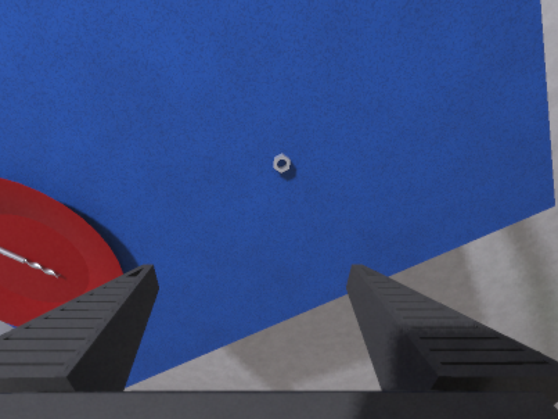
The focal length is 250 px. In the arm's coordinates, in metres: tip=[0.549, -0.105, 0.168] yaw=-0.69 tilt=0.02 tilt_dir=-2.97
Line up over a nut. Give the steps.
Nut: at (281, 168)
Going straight down, the gripper lands at: (255, 165)
Error right in the image ≈ 0.028 m
Error up in the image ≈ -0.002 m
Image right, in the arm's axes = (cos(yaw), sin(yaw)) = (cos(-0.69), sin(-0.69)) = (0.771, -0.637)
Image up, in the arm's axes = (-sin(yaw), cos(yaw)) = (0.637, 0.771)
Move = error right · image right + error up · image up = 0.028 · (0.771, -0.637) + (-0.002) · (0.637, 0.771) = (0.020, -0.019) m
Goal = tip + move = (0.549, -0.105) + (0.020, -0.019) = (0.569, -0.124) m
Length of the move = √(0.020² + (-0.019)²) = 0.028 m
Lined up already (within 0.02 m)? 0.028 ≥ 0.02, so no
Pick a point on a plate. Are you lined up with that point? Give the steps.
Plate: at (14, 222)
Going straight down, the gripper lands at: (255, 165)
Error right in the image ≈ -0.291 m
Error up in the image ≈ -0.069 m
Image right, in the arm's axes = (cos(yaw), sin(yaw)) = (cos(-0.69), sin(-0.69)) = (0.771, -0.637)
Image up, in the arm's axes = (-sin(yaw), cos(yaw)) = (0.637, 0.771)
Move = error right · image right + error up · image up = -0.291 · (0.771, -0.637) + (-0.069) · (0.637, 0.771) = (-0.268, 0.132) m
Goal = tip + move = (0.549, -0.105) + (-0.268, 0.132) = (0.281, 0.027) m
Length of the move = √((-0.268)² + 0.132²) = 0.299 m
Lined up (within 0.02 m)? 0.299 ≥ 0.02, so no
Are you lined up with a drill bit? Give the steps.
Drill bit: at (24, 260)
Going straight down, the gripper lands at: (255, 165)
Error right in the image ≈ -0.300 m
Error up in the image ≈ -0.122 m
Image right, in the arm's axes = (cos(yaw), sin(yaw)) = (cos(-0.69), sin(-0.69)) = (0.771, -0.637)
Image up, in the arm's axes = (-sin(yaw), cos(yaw)) = (0.637, 0.771)
Move = error right · image right + error up · image up = -0.300 · (0.771, -0.637) + (-0.122) · (0.637, 0.771) = (-0.309, 0.097) m
Goal = tip + move = (0.549, -0.105) + (-0.309, 0.097) = (0.240, -0.008) m
Length of the move = √((-0.309)² + 0.097²) = 0.324 m
Lined up (within 0.02 m)? 0.324 ≥ 0.02, so no
